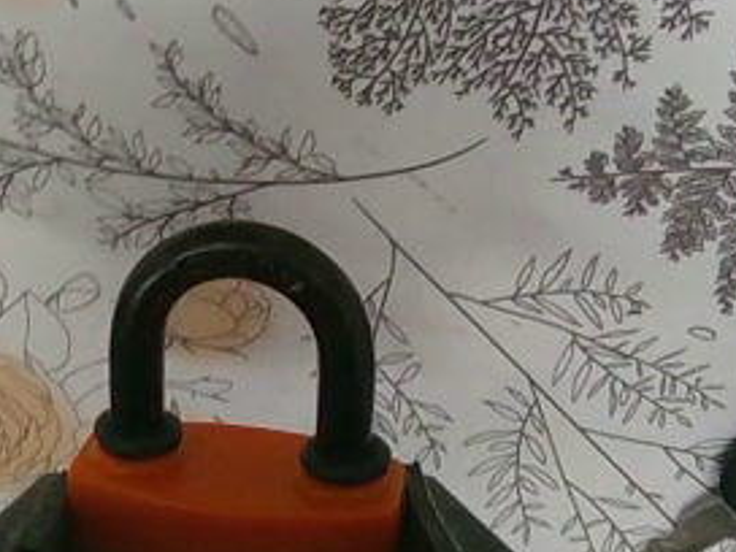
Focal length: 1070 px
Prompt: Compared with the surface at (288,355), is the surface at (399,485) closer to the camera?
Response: Yep.

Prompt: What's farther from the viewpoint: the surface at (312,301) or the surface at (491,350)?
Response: The surface at (491,350).

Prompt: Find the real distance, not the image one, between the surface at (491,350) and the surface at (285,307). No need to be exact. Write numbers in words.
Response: Four centimetres.

